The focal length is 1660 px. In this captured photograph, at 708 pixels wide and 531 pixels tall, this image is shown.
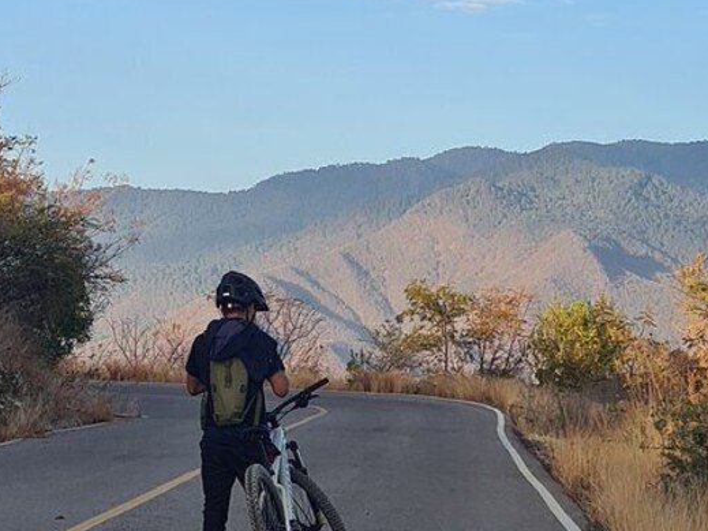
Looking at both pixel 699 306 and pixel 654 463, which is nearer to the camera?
pixel 654 463

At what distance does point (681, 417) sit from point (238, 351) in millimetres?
8880

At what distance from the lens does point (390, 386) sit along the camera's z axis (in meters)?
48.6

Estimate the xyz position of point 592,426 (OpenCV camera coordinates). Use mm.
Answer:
(4021, 2712, 28124)

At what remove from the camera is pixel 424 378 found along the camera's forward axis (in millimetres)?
49457

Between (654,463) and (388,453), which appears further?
(388,453)

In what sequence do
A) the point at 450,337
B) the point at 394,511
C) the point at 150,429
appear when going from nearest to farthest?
the point at 394,511 → the point at 150,429 → the point at 450,337

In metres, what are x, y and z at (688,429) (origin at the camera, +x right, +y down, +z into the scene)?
(3.43, 1.68, 17.18)

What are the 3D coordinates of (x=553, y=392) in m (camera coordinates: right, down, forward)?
(4.33, 2.76, 36.26)

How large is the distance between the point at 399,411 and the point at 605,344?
6404 millimetres

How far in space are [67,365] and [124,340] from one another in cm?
2053

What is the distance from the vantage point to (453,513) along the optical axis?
1511 cm

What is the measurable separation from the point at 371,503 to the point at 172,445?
754cm

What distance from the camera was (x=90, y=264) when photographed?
33775 mm

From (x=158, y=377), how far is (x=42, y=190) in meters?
13.0

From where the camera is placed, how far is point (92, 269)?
110 feet

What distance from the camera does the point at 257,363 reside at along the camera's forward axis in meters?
9.90

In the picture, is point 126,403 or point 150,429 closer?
point 150,429

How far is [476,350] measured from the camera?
54.9 metres

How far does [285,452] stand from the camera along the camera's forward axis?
32.9 feet

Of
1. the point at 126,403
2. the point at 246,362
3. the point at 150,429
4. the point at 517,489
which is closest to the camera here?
the point at 246,362

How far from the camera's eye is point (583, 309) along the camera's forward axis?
39945 mm

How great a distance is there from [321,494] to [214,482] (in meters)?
0.69
